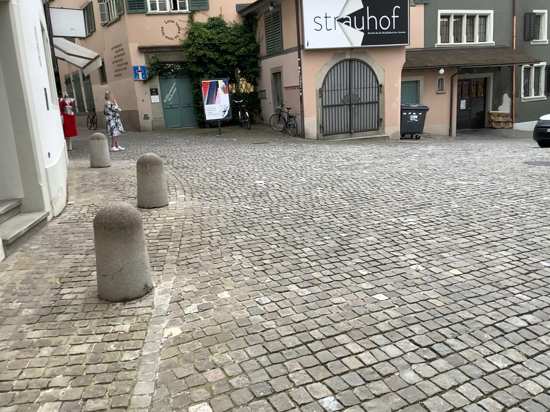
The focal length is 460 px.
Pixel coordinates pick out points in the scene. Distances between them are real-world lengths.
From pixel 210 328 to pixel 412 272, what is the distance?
5.76ft

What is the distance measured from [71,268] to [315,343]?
92.8 inches

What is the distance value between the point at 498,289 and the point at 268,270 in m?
1.74

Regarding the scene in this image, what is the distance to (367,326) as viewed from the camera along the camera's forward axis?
9.41 ft

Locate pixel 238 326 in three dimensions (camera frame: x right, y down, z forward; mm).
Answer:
(-201, 759, 2902)

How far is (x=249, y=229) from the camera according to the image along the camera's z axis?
4.87 m

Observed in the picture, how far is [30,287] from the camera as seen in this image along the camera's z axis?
3568mm

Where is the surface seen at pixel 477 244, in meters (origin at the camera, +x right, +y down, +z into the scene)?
(1.95, 0.36, 4.34)

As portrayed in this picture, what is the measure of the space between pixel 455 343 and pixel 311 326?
846 millimetres

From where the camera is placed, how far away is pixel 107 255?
3320 millimetres

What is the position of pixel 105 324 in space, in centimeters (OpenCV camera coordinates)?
(-108, 77, 300)

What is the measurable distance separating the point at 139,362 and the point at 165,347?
7.1 inches

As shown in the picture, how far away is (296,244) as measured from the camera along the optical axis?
441 centimetres

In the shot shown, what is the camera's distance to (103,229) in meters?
3.31

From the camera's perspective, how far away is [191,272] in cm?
380

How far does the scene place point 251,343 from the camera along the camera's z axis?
2697 millimetres

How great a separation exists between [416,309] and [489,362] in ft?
2.14

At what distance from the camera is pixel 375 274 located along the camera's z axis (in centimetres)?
369
